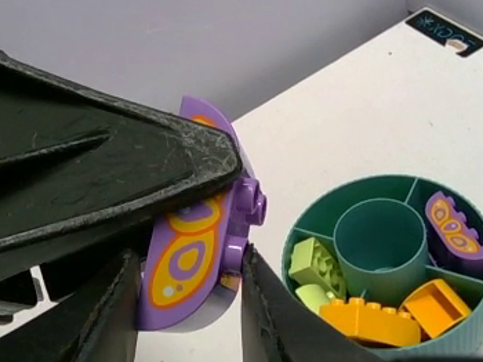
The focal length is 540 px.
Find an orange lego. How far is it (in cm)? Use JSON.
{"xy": [436, 306], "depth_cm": 36.3}
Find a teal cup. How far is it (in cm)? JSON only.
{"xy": [381, 245], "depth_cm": 40.6}
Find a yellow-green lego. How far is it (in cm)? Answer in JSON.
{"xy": [313, 265], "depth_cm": 41.2}
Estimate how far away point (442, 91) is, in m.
0.595
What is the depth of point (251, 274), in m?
0.128
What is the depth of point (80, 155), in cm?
13.9
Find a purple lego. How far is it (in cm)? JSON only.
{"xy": [196, 245], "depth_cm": 13.6}
